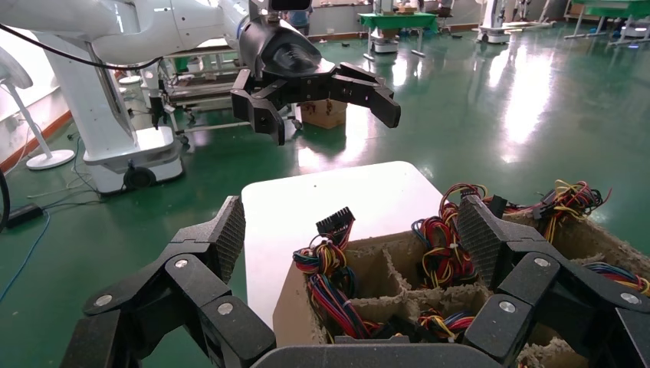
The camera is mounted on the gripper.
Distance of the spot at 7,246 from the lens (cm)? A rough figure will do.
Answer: It's about 169 cm away.
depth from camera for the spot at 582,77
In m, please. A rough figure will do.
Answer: I'd estimate 3.94 m.
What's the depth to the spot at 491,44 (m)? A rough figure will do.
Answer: 5.51 m.
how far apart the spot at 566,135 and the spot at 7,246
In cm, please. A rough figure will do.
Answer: Estimated: 377 cm.
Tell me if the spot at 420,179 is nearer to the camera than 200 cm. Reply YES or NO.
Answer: YES
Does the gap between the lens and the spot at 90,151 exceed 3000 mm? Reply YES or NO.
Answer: NO
